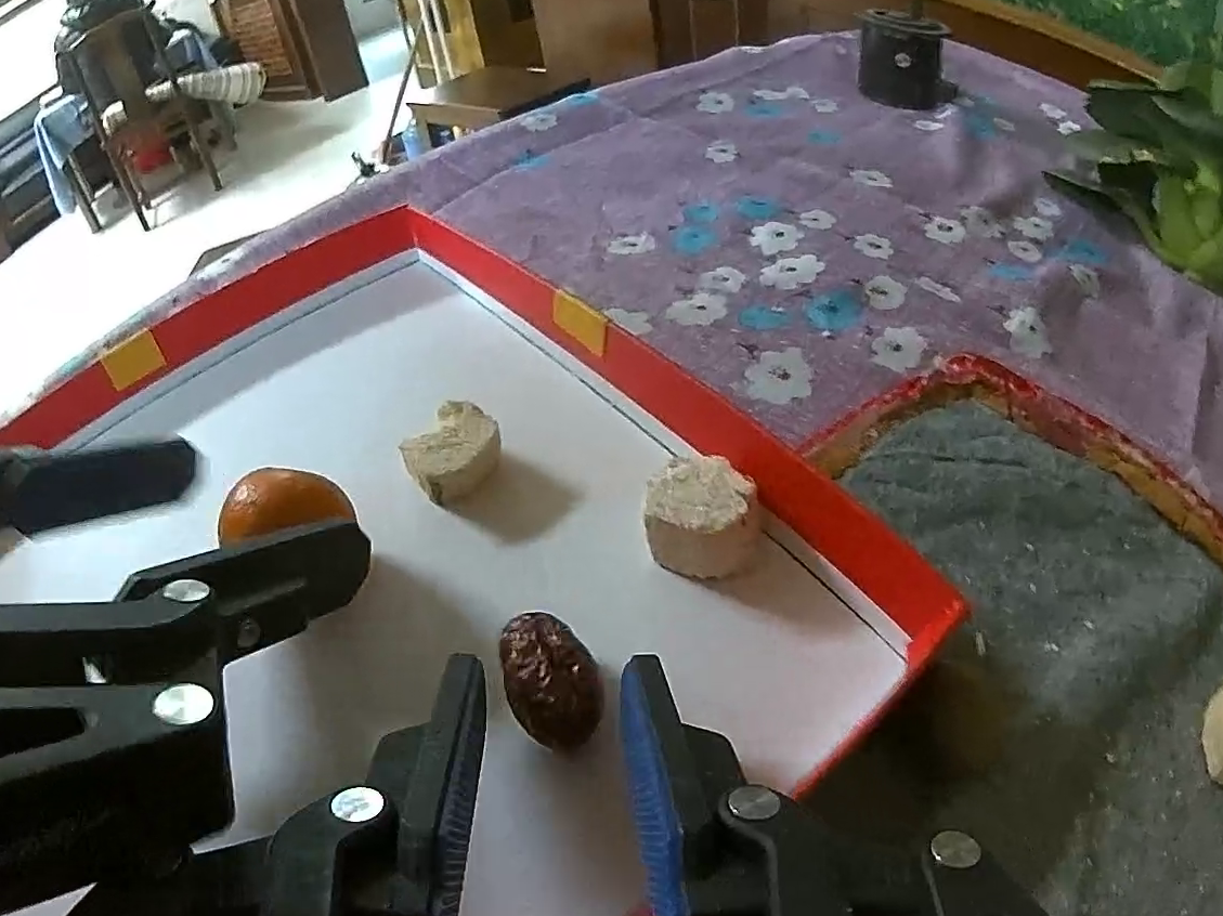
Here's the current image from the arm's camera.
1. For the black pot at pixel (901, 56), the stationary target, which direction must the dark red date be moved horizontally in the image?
right
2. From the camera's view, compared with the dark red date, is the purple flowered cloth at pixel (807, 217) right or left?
right
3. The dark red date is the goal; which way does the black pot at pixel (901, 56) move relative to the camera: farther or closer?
closer
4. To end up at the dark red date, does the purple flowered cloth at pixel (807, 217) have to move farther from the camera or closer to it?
closer
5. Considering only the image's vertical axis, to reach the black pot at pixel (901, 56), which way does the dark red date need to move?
up
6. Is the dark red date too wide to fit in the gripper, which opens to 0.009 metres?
Yes.
